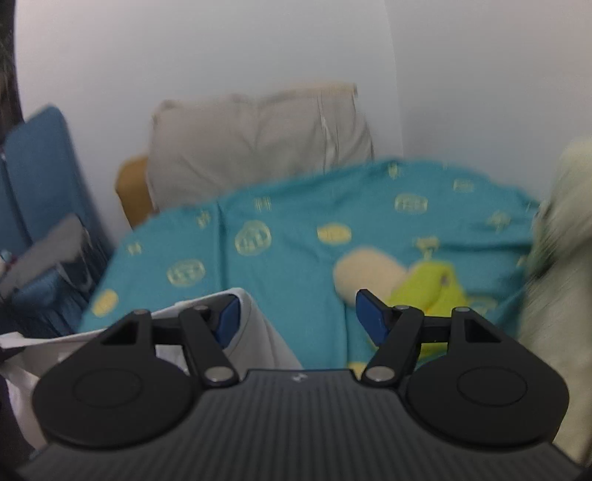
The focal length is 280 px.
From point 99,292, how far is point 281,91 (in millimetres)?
813

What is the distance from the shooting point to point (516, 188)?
0.533 m

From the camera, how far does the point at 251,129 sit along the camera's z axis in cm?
74.0

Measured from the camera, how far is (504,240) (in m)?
0.378

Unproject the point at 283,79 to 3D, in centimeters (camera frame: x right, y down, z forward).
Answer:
(-6.1, -53.2, 87.0)

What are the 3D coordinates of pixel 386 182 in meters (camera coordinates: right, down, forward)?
(0.226, -0.126, 0.697)

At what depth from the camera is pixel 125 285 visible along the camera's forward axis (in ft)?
1.547

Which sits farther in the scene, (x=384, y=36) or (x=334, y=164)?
(x=384, y=36)

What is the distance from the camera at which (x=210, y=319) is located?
0.304 ft

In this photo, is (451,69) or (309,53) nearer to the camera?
(451,69)

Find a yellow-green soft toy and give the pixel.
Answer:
(426, 285)

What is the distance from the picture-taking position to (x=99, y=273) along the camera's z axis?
2.430ft

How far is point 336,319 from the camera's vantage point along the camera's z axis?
1.088 feet

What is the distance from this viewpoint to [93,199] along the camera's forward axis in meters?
0.888

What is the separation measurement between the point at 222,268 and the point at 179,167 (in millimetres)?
425

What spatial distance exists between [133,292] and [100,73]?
862 mm

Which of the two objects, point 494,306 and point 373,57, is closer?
point 494,306

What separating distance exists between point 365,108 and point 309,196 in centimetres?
54.5
